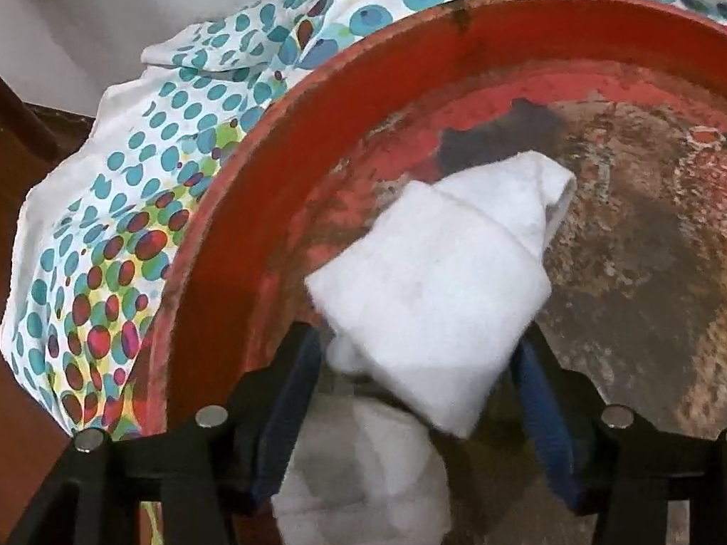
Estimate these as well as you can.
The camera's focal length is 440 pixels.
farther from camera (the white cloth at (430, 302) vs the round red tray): The round red tray
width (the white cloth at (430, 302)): 5.1 centimetres
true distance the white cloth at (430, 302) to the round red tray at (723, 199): 14.8 centimetres
